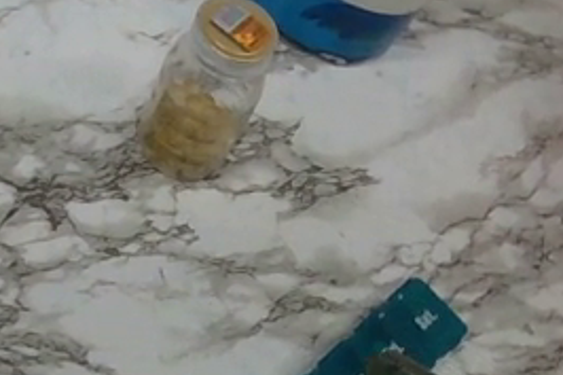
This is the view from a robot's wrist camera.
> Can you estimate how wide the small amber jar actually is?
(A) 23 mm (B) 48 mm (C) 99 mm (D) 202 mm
(B) 48 mm
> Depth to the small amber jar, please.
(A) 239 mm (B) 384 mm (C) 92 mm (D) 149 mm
(B) 384 mm
